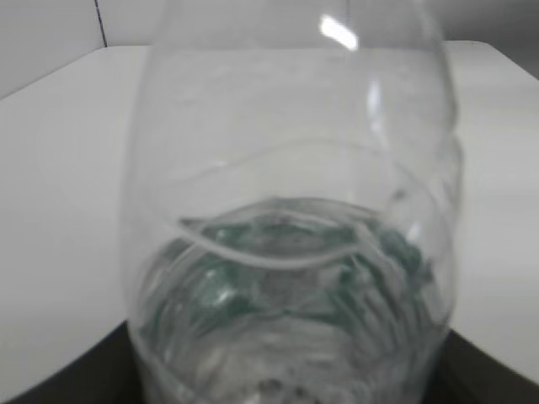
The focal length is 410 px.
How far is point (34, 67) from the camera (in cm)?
46.3
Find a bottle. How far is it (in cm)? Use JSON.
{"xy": [292, 187], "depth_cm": 28.2}
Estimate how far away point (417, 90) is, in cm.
41.2
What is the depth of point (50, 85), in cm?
47.6
